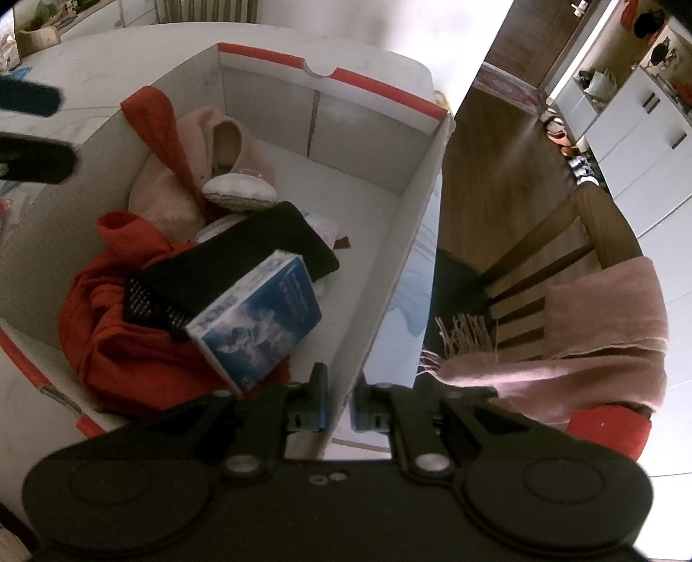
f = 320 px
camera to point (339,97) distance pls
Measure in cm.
It's about 21.2 centimetres away.

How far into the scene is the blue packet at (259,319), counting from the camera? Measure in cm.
Around 15.8 centimetres.

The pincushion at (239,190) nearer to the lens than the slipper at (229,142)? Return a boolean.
true

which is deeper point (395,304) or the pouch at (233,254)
Point (395,304), it's more distant.

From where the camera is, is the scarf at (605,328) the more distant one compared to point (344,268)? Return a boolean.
true

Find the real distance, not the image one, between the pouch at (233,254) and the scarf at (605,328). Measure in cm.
My estimate is 43.0 centimetres.

